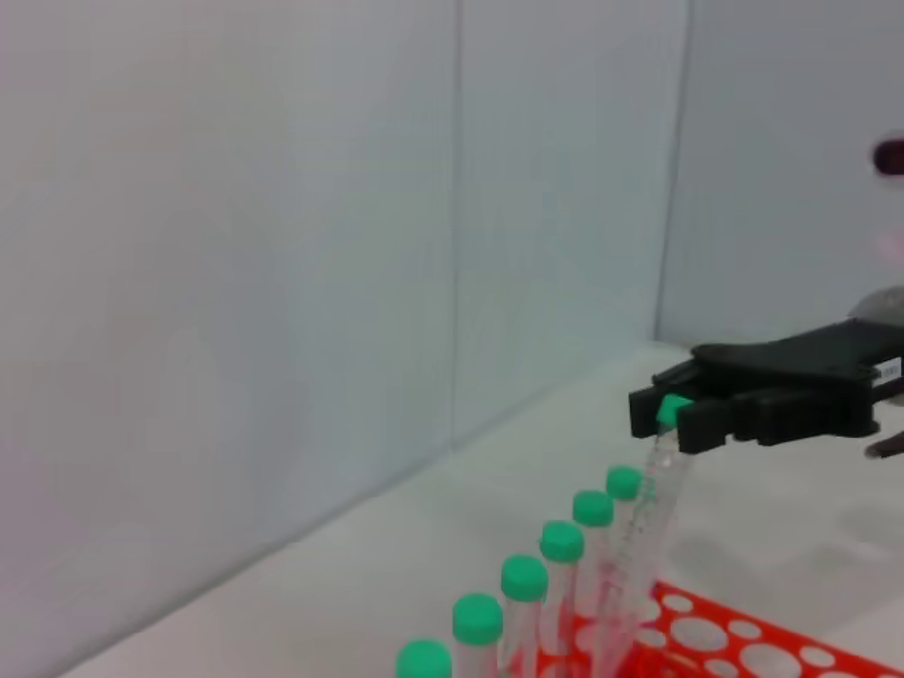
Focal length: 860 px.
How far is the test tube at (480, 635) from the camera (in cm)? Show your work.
Actual size ≈ 1.9 cm
Edge pixels: (454, 635), (500, 635)
Size in the image = 500 − 454 = 46 px
Distance = focal length × actual size / size in the image = 860 × 1.9 / 46 = 35.5 cm
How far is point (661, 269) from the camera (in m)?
0.96
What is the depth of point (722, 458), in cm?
74.2
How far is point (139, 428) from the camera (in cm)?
47.6
